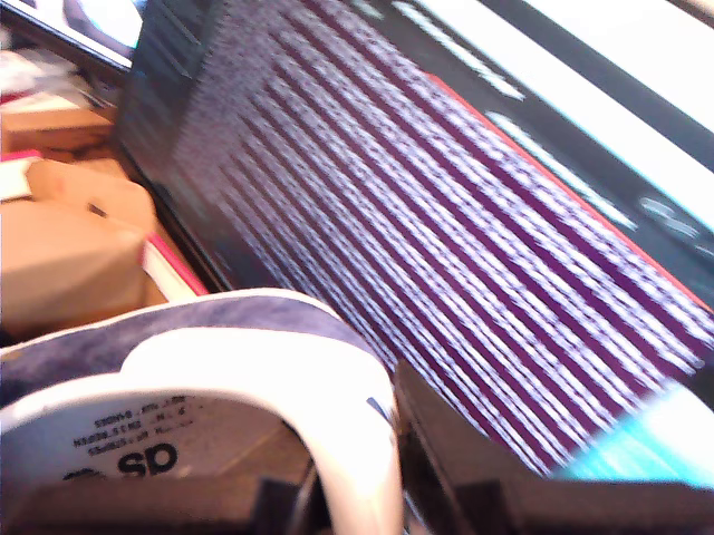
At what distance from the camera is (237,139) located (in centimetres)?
37.5

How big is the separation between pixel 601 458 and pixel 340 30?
10.68 inches

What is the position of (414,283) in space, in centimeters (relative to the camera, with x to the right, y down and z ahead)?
(3.0, 0.9, 29.5)

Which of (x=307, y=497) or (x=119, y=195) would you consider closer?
(x=307, y=497)

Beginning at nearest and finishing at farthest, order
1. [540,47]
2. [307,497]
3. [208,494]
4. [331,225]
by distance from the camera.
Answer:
[208,494]
[307,497]
[540,47]
[331,225]

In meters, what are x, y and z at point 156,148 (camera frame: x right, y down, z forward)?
(-0.181, -0.104, 0.447)

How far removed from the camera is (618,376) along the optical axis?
0.231 meters

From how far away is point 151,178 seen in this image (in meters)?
0.461

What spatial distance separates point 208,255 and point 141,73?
174 mm

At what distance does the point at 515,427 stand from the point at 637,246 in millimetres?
111

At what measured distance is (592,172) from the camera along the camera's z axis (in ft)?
0.750

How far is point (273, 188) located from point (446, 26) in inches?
6.26

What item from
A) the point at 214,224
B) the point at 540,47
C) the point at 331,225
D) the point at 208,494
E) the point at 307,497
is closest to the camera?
the point at 208,494

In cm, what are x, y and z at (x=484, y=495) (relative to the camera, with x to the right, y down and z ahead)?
(1.5, 2.8, 6.3)

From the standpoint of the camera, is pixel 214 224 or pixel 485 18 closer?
pixel 485 18

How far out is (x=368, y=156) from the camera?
0.304 meters

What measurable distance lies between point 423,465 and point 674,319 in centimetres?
17.1

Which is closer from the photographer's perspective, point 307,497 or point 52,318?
point 307,497

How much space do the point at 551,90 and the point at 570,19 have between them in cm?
3.1

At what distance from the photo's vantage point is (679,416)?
8.57 inches

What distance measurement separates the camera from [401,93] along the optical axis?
0.932 ft

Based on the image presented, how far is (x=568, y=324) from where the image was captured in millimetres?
243

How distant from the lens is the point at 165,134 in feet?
1.426
